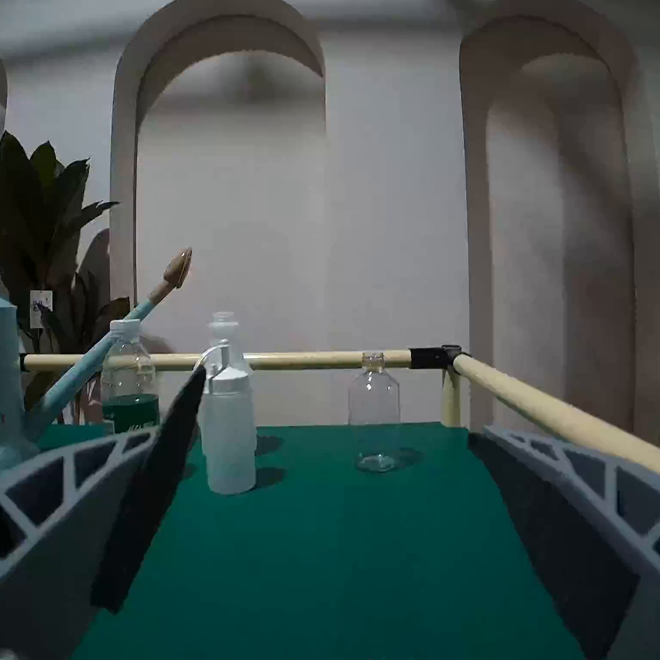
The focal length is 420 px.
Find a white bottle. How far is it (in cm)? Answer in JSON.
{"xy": [226, 419], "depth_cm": 42.8}
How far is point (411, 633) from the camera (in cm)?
23.3
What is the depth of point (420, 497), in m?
0.417
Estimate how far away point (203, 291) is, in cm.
167.4
